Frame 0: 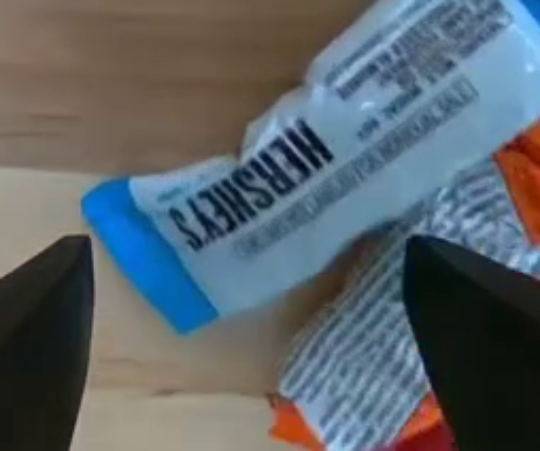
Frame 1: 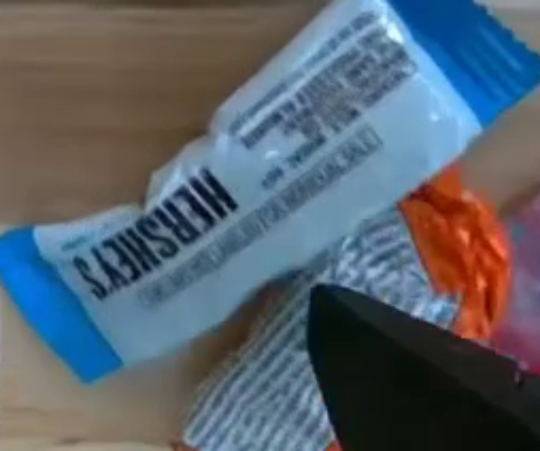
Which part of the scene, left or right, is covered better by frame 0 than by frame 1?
left
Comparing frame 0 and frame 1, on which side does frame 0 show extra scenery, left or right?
left
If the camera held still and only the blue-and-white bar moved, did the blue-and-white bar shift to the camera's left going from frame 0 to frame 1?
yes
